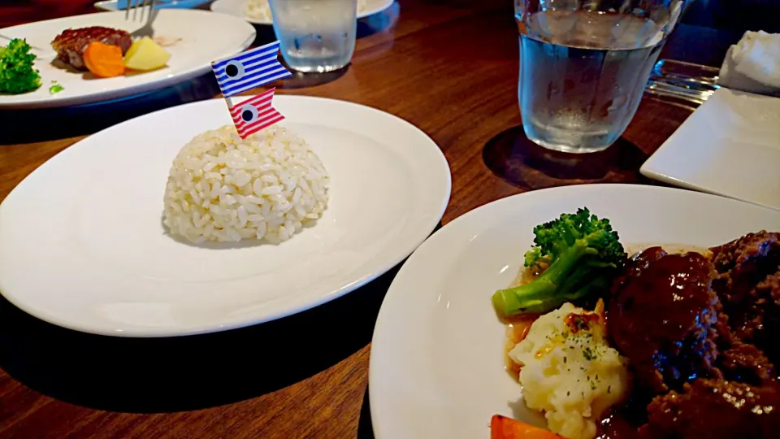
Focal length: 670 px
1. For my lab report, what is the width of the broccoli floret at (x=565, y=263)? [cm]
About 3.7 cm.
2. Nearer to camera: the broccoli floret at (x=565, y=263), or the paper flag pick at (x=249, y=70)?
Should be the broccoli floret.
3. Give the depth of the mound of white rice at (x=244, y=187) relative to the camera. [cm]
I'd estimate 35.4 cm.
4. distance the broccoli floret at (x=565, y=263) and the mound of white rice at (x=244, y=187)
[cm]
I get 16.9 cm.
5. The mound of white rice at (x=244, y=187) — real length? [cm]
I make the mound of white rice at (x=244, y=187) about 8.7 cm.
